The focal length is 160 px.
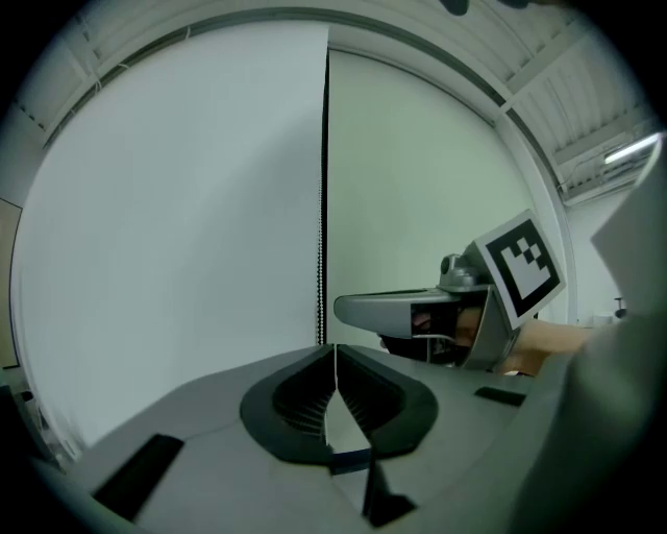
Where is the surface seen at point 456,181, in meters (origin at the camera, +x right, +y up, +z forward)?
(0.410, 0.281, 0.401)

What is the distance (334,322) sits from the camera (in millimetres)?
303

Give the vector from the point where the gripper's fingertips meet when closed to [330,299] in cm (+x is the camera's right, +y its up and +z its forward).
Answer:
(-1.2, -1.2, 19.4)

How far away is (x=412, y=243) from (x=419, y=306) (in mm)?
278

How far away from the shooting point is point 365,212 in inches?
13.14

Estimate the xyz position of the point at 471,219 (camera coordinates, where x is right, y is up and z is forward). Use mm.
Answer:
(438, 149, 389)

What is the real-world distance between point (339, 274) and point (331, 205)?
0.487 ft

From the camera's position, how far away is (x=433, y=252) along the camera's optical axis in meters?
0.349

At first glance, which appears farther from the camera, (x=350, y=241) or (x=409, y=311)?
(x=350, y=241)

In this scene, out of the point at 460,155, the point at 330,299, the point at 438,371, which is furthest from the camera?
the point at 460,155

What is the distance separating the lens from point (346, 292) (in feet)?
1.012

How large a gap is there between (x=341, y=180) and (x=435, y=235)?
0.885 ft

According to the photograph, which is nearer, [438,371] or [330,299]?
[438,371]

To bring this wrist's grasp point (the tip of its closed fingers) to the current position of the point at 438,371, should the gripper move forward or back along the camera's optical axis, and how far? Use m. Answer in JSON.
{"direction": "back", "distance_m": 0.049}

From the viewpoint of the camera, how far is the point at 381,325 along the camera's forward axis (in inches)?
4.76

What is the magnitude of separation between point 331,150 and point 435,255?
0.367 m

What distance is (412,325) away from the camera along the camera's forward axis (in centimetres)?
10.9

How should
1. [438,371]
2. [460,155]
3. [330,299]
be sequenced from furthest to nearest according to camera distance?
[460,155]
[330,299]
[438,371]

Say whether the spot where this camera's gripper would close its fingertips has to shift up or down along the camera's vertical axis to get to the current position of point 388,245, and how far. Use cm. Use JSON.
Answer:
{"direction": "up", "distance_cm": 10.0}

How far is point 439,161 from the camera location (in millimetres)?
400

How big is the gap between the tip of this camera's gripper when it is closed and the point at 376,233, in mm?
270

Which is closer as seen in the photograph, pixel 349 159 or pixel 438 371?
pixel 438 371

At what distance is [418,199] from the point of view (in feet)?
1.184

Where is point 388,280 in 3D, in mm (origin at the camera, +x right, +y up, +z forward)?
(118, -29, 324)

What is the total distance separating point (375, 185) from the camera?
34.6cm

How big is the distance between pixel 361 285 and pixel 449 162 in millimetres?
543

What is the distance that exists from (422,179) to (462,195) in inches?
6.59
